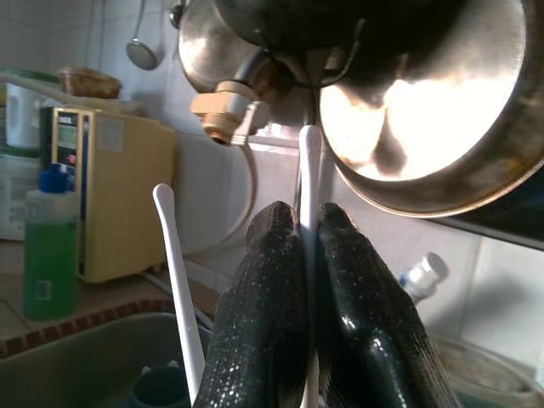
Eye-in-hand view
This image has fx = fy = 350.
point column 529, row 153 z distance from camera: 29.1 centimetres
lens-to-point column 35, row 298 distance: 45.6 centimetres
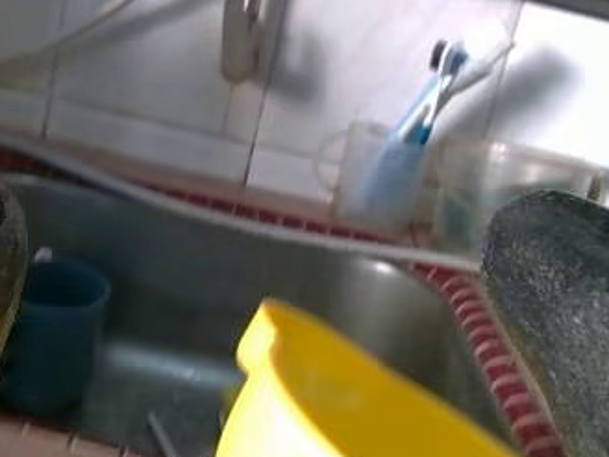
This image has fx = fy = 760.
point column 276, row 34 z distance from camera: 64.0 centimetres
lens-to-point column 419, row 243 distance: 61.7 centimetres
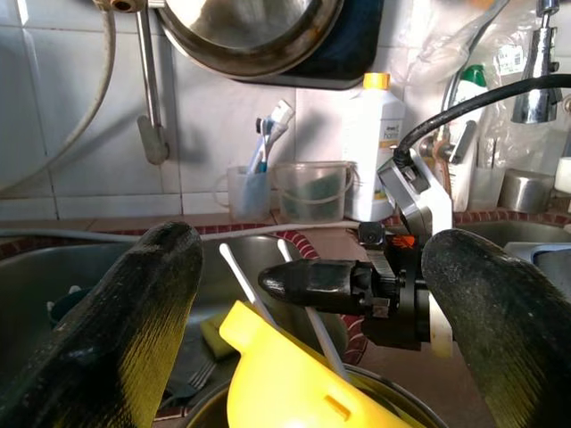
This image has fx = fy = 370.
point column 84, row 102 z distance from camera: 52.7 centimetres
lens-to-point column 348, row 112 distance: 57.9 centimetres
